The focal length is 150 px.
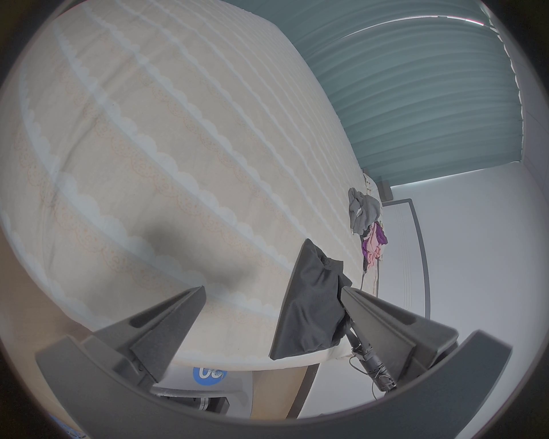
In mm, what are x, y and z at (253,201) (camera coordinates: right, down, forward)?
(-28, -24, 199)

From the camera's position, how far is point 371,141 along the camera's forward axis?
130.3 cm

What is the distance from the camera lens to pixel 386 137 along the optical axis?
1.18 meters

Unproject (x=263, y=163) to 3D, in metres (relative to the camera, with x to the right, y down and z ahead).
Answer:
(-0.016, -0.089, 0.225)

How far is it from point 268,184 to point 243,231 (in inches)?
3.46

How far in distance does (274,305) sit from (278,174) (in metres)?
0.21

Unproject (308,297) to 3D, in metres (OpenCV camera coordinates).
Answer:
(0.060, 0.133, 0.235)

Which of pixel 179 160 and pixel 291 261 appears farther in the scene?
pixel 291 261

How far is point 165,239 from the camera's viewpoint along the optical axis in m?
0.11

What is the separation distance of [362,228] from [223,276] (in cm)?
56.2

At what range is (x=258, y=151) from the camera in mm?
220

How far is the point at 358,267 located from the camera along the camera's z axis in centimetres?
60.9

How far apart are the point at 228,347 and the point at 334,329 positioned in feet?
0.96

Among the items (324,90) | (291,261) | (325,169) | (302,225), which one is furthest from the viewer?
(324,90)

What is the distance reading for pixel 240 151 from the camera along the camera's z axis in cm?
19.3

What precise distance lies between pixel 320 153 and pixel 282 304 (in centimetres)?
42.4

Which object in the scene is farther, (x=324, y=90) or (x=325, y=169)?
(x=324, y=90)

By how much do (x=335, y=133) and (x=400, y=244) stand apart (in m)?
1.14

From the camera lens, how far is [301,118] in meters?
0.37

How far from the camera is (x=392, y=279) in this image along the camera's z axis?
38.36 inches

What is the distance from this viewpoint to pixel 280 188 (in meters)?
0.25

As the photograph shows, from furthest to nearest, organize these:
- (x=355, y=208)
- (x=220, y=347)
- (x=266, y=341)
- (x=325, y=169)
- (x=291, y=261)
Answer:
1. (x=355, y=208)
2. (x=325, y=169)
3. (x=291, y=261)
4. (x=266, y=341)
5. (x=220, y=347)

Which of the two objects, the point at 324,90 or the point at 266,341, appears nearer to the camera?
the point at 266,341
